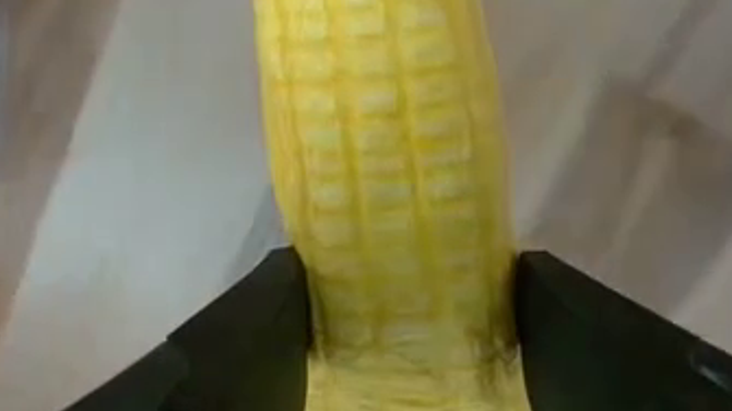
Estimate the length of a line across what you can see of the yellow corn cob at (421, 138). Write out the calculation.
Physical size ≈ 3.4 cm
Endpoints: (270, 159), (504, 128)
Size in pixels = sqrt((504 - 270)^2 + (159 - 128)^2) = 236 px
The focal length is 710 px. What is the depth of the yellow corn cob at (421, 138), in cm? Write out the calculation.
Depth = focal length * physical size / size in pixels = 710 * 3.4 / 236 = 10.2 cm
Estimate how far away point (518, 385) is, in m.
0.105
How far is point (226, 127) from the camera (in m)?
0.151
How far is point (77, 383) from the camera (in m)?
0.181
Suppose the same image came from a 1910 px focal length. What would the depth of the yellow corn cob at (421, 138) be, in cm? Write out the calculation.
Depth = focal length * physical size / size in pixels = 1910 * 3.4 / 236 = 27.5 cm
